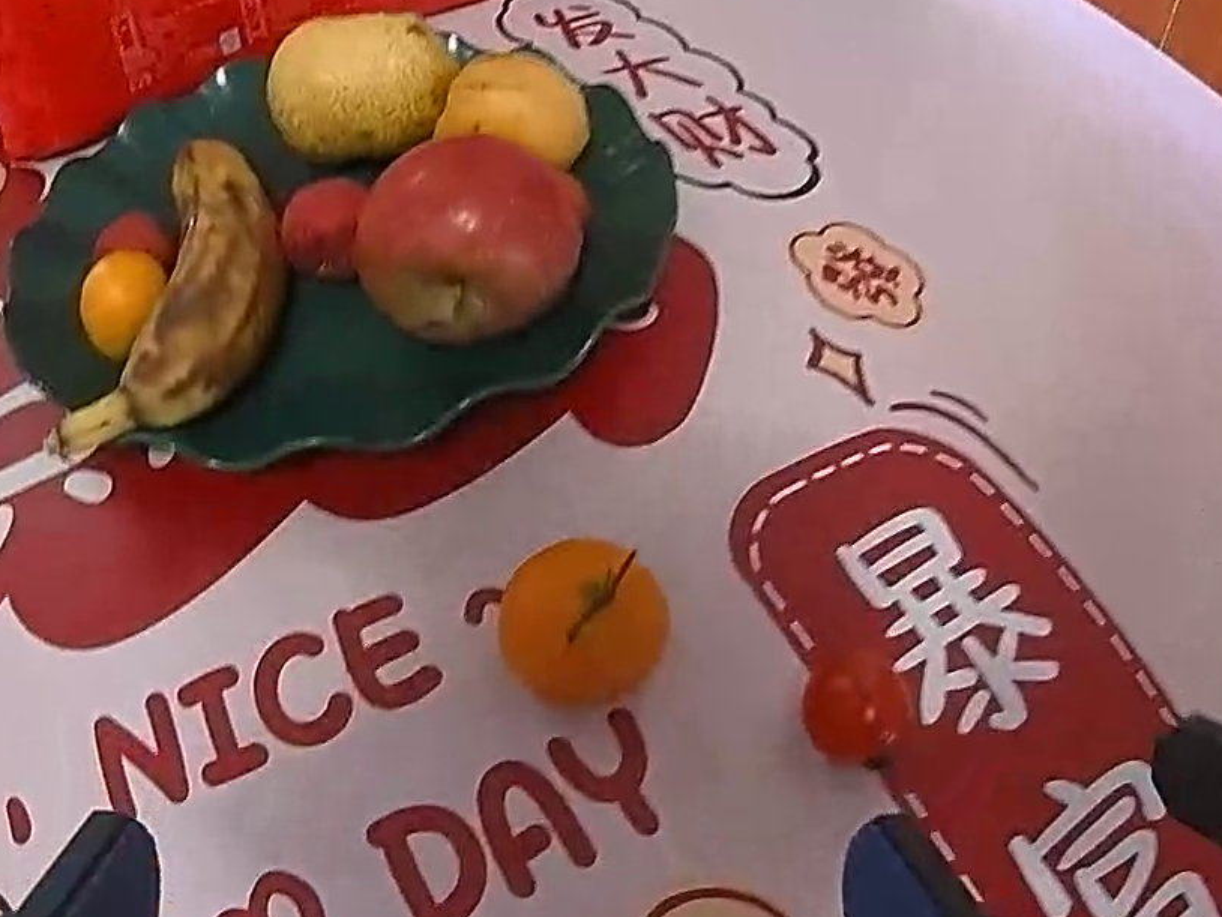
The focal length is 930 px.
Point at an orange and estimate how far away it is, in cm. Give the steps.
Pixel: (583, 623)
Endpoints: (499, 622), (670, 622)
Size in pixels = 670 - 499 = 171 px
Real size ≈ 3.9 cm
Depth = focal length × real size / size in pixels = 930 × 3.9 / 171 = 21.2 cm
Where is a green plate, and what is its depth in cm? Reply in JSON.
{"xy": [341, 380], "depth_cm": 27.8}
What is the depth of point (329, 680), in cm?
23.2
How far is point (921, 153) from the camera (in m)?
0.346
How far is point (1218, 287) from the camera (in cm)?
30.6
